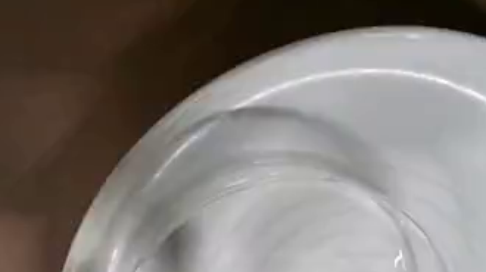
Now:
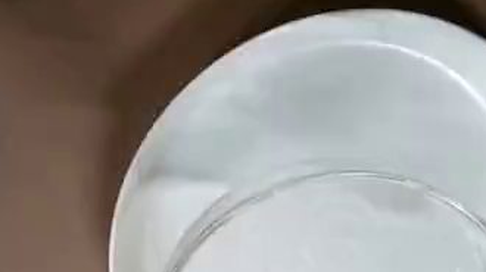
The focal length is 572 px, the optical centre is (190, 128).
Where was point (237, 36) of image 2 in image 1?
[170, 98]
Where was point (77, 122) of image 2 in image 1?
out of view
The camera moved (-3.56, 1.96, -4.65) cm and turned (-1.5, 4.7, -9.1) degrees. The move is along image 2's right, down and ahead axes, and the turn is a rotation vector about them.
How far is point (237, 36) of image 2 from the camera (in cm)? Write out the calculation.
Same point in image 1: (170, 98)
Lens distortion: small
Without the rotation = (170, 98) rotated by (1.5, -4.7, 9.1) degrees = (129, 76)
Shift in x = 129 - 237 = -108 px
Pixels from centre = 129 - 190 = -61 px
Depth = (focal length * move right - pixels from centre * move ahead) / shift = (572 * (-3.56) - (-61) * (-4.65)) / (-108) = (-2036.32 - 283.65) / (-108) = -2319.97 / (-108) = 21.5 cm
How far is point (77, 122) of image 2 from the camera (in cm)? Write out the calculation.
Same point in image 1: out of view, so can't triangulate
Estimated depth ≈ 21.4 cm
